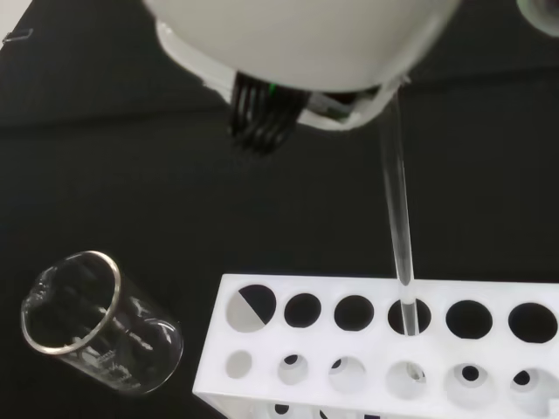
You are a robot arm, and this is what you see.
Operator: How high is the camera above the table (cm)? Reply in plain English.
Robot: The camera is at 35.7 cm.
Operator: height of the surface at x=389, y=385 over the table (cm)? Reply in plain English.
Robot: It's 9.0 cm up.
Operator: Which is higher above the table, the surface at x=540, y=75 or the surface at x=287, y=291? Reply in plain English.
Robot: It's the surface at x=287, y=291.
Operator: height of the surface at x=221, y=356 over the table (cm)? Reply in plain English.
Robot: It's 9.4 cm up.
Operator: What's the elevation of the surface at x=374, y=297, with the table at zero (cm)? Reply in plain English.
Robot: It's 9.5 cm up.
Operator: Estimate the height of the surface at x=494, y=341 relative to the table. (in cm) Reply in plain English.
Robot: It's 9.4 cm up.
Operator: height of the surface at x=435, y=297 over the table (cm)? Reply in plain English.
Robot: It's 9.5 cm up.
